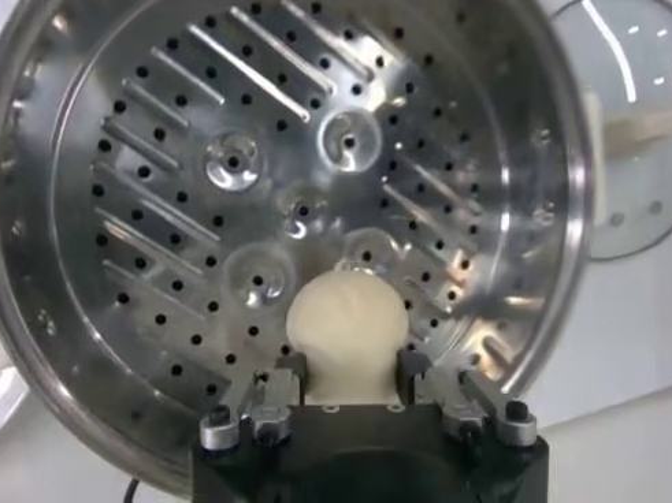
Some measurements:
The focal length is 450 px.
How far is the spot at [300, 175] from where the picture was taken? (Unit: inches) 10.9 inches.
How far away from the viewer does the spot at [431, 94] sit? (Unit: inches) 11.6 inches.
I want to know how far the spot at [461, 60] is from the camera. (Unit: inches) 11.4 inches.
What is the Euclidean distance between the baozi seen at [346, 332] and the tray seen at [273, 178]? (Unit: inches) 4.2 inches.
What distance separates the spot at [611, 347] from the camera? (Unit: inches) 21.2 inches.
